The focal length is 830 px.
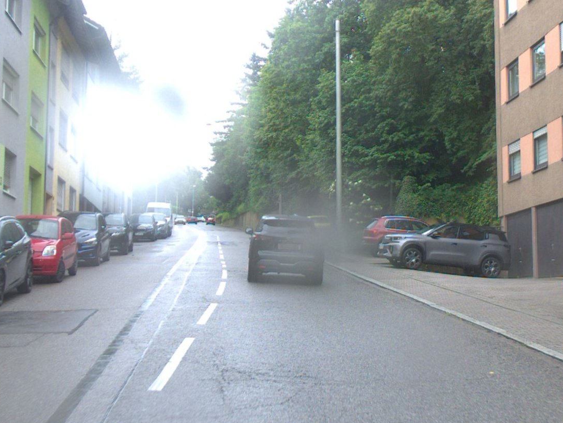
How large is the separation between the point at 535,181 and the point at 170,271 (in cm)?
1219

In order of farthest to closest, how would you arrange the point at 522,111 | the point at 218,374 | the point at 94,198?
the point at 94,198 → the point at 522,111 → the point at 218,374

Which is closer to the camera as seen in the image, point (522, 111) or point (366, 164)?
point (522, 111)

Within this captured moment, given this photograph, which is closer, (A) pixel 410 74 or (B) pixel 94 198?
(A) pixel 410 74

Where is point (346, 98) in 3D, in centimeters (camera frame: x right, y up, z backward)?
(321, 533, -4130)

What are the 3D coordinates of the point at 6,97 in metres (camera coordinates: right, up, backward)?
(-9.06, 3.58, -27.54)

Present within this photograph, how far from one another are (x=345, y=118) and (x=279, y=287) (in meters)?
22.6

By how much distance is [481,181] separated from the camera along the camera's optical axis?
40647 mm

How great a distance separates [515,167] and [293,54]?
2791 cm

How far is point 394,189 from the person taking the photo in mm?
40839

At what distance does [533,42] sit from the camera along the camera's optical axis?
88.3 ft

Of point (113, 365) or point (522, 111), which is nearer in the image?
point (113, 365)

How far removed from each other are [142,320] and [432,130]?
91.8 ft

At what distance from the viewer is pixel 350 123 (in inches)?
1561

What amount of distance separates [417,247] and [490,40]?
34.0 ft

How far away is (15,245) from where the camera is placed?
1527 centimetres

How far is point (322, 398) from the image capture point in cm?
723

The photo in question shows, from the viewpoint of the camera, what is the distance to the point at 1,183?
2606cm

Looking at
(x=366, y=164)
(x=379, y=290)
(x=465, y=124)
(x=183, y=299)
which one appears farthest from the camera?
(x=366, y=164)

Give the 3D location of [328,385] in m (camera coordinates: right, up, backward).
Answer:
(0.44, -1.55, -7.79)

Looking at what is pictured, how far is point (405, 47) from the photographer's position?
3710 centimetres

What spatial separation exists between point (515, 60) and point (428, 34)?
24.1 ft

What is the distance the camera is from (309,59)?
52.6m
